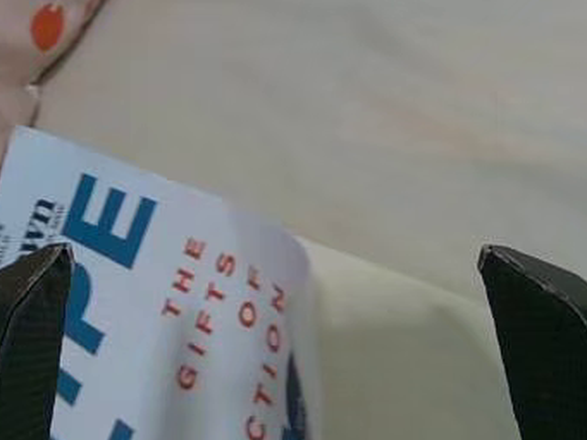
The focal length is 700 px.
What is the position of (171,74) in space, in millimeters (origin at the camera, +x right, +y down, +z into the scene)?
(-66, -78, 368)

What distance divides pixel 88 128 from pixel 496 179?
0.218 m

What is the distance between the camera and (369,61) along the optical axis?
12.51 inches

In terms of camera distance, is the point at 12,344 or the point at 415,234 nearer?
the point at 12,344

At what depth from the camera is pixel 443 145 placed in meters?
0.276

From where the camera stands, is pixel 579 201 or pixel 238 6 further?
pixel 238 6

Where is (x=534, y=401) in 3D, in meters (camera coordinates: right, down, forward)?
(0.032, 0.024, 0.100)

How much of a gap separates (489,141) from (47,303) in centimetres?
20.9

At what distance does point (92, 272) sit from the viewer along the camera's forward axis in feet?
0.825

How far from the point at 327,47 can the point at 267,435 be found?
0.196 metres

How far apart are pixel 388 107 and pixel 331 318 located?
4.06 inches

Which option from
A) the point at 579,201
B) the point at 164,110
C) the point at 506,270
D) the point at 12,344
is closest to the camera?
the point at 12,344

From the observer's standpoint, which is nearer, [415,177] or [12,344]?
[12,344]

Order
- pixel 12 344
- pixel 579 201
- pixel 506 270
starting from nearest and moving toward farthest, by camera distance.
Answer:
1. pixel 12 344
2. pixel 506 270
3. pixel 579 201

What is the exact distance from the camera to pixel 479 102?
0.924 feet

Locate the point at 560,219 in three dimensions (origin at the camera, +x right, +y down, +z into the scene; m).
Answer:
(0.088, -0.001, 0.243)

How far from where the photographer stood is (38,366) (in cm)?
9.0

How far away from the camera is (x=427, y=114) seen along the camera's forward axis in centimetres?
28.8

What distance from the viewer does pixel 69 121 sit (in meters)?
0.380

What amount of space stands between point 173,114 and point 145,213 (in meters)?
0.107

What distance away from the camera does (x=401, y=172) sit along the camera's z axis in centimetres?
27.5

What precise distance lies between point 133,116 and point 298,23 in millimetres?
99

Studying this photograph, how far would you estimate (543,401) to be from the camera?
3.84 inches
